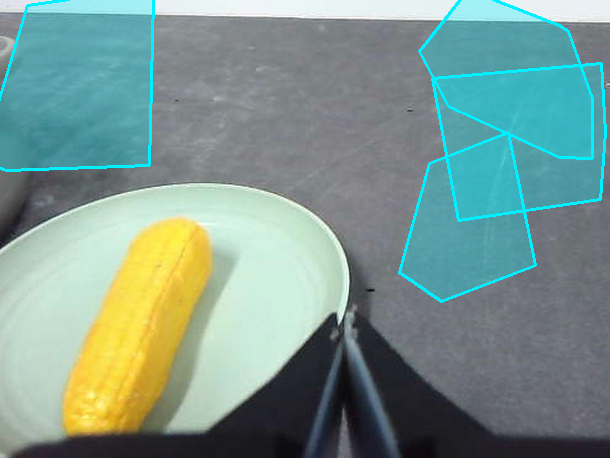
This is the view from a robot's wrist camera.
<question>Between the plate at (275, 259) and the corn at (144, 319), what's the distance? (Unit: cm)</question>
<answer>They're about 9.7 centimetres apart.</answer>
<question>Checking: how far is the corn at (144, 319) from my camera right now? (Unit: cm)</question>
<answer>About 25.6 centimetres from the camera.</answer>
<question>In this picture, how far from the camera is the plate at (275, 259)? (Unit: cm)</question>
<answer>It's roughly 33.4 centimetres from the lens.</answer>
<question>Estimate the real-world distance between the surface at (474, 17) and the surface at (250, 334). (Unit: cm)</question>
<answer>Somewhere around 59.5 centimetres.</answer>
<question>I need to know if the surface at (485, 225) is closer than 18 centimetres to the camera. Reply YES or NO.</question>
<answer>NO</answer>
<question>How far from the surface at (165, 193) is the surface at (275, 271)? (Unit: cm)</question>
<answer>Approximately 9.7 centimetres.</answer>
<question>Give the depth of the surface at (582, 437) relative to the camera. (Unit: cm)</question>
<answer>About 23.3 centimetres from the camera.</answer>
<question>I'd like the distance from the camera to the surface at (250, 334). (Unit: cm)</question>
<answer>About 29.0 centimetres from the camera.</answer>
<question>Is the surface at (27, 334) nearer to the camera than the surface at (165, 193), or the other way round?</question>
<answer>It looks like the surface at (27, 334) is nearer.</answer>
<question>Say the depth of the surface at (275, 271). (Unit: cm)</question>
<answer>Somewhere near 32.7 centimetres.</answer>
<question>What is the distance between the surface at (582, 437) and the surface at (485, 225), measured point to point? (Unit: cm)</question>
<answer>roughly 15.3 centimetres</answer>
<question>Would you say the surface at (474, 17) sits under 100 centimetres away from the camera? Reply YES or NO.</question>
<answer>YES</answer>
